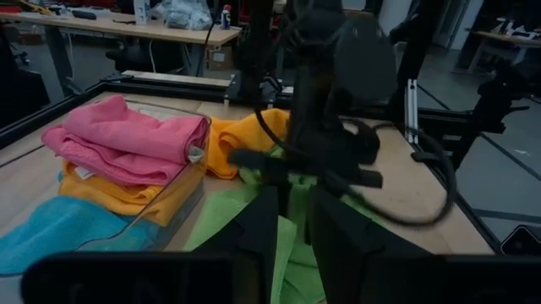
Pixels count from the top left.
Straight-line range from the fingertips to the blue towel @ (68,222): 25.7 cm.
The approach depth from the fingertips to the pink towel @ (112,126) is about 19.4 cm.
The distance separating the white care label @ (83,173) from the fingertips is 29.2 cm.
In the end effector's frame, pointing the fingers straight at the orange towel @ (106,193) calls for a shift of 19.3 cm left and 8.7 cm down.
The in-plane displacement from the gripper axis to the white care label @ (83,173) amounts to 22.1 cm left and 6.7 cm down.
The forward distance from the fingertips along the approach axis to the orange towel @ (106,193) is 16.7 cm.
